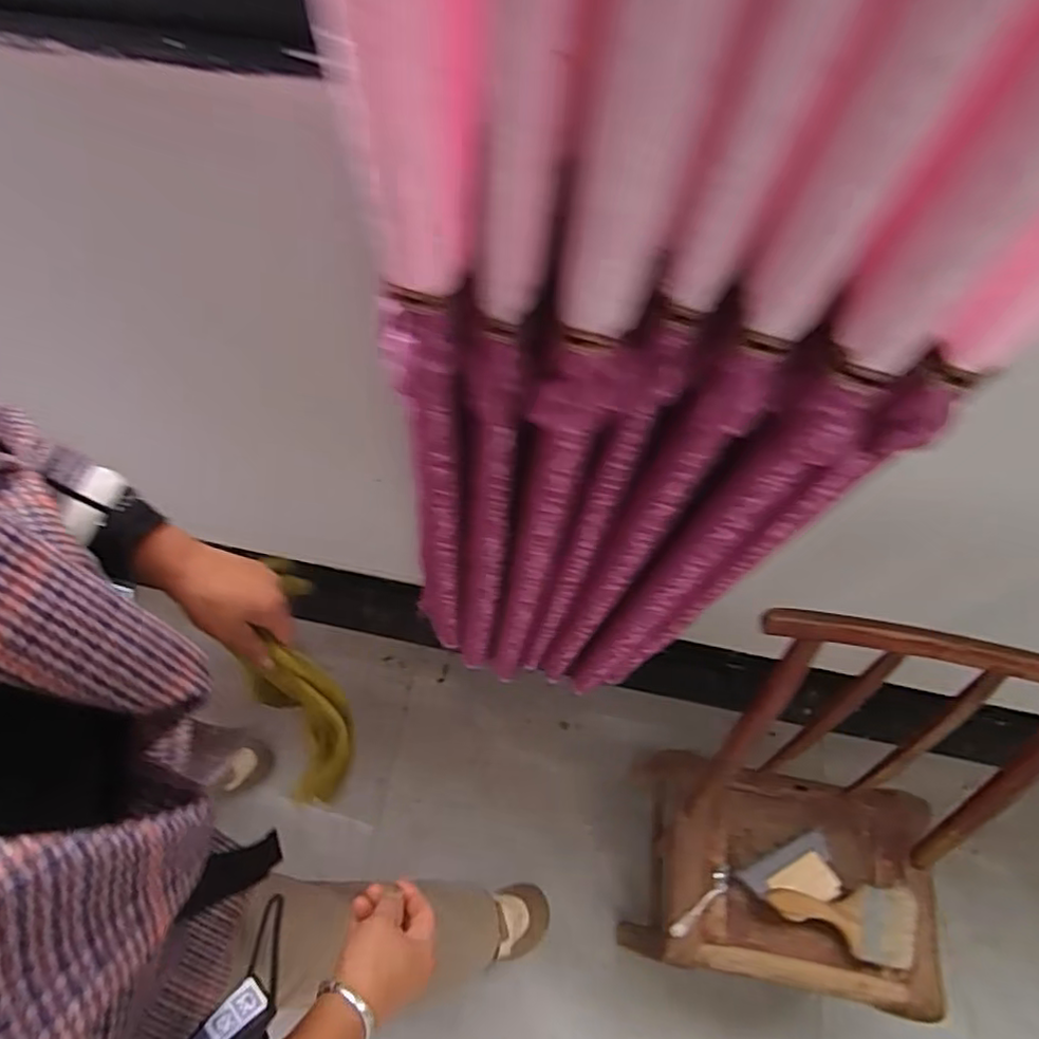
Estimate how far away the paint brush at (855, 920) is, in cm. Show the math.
Opposite edges: (764, 903), (918, 908)
Real size parallel to the image plane ≈ 20.6 cm
Size in pixels = √((918 − 764)² + (908 − 903)²) = 154 px
Focal length ≈ 660 px
Depth = focal length × real size / size in pixels = 660 × 20.6 / 154 = 88.3 cm
